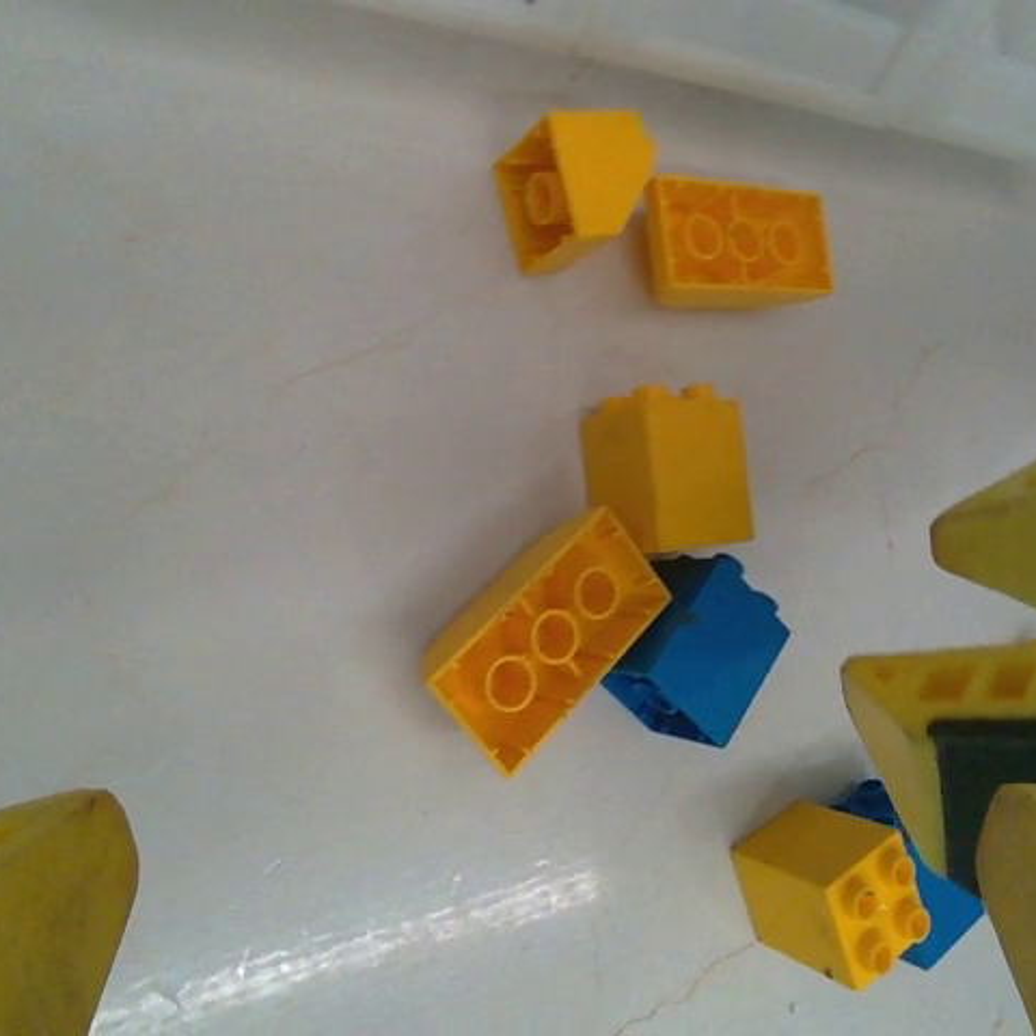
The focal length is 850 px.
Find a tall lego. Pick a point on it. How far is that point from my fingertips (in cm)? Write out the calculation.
Where the fingertips would meet: pixel (554, 832), depth ≈ 9.4 cm
Tall lego: pixel (661, 454), depth ≈ 21.4 cm
Ahead = object depth - fingertip depth = 21.4 - 9.4 = 12.0 cm
Right of the fingertips ≈ 2.9 cm
Down from the fingertips ≈ -5.1 cm
Distance = sqrt(ahead^2 + right^2 + down^2) = sqrt(12.0^2 + 2.9^2 + (-5.1)^2) = 13.4 cm
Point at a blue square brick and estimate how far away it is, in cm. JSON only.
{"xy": [691, 678], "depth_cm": 21.3}
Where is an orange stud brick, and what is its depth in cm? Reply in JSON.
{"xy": [734, 247], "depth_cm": 25.4}
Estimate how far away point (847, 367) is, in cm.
29.5
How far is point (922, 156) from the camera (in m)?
0.32
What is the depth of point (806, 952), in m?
0.24
